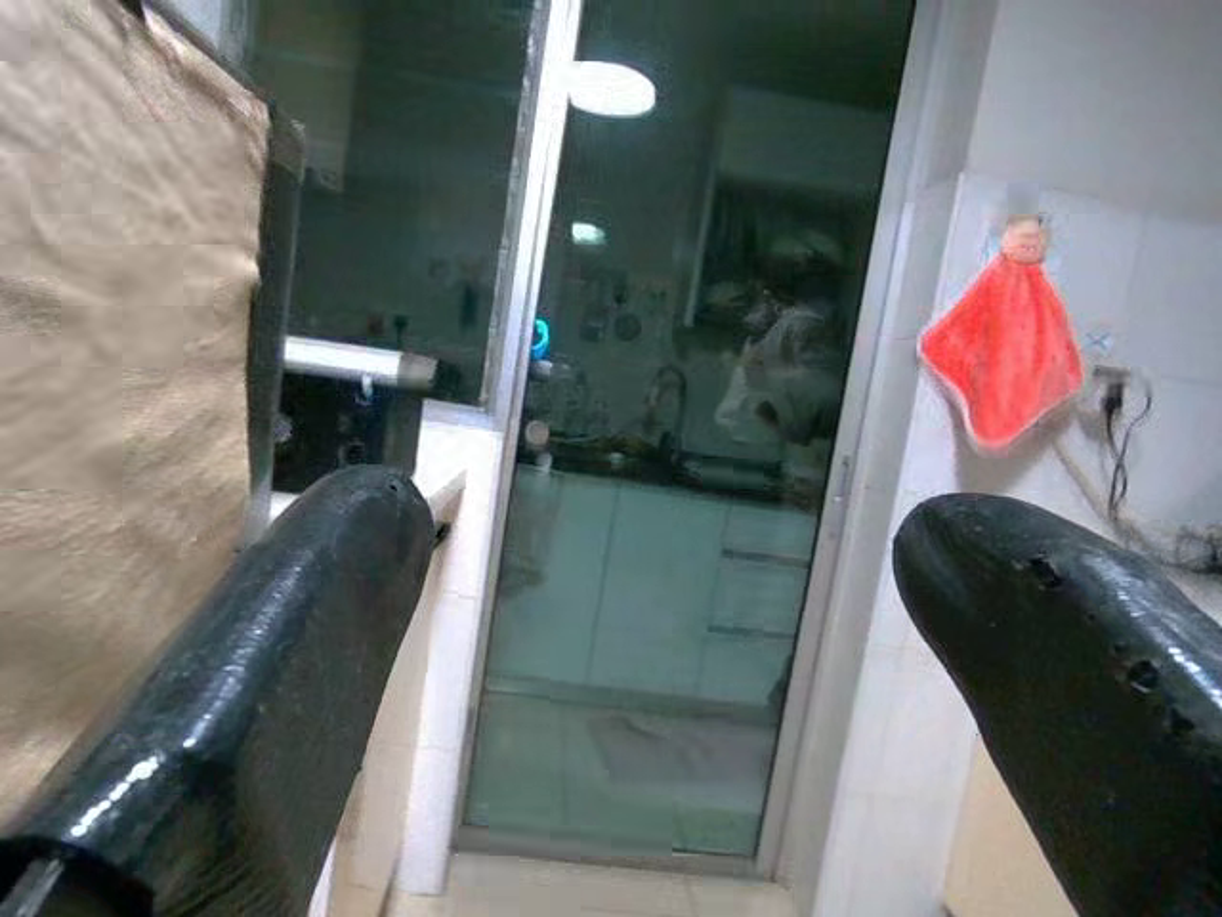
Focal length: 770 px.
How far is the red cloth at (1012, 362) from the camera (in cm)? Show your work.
Real size ≈ 20.5 cm
Edge pixels: (968, 289), (1044, 415)
Size in the image = √((1044 - 968)² + (415 - 289)²) = 147 px
Depth = focal length · real size / size in the image = 770 · 20.5 / 147 = 107.4 cm
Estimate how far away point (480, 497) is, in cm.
115.0
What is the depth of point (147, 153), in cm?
35.4
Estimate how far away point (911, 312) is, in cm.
115.5
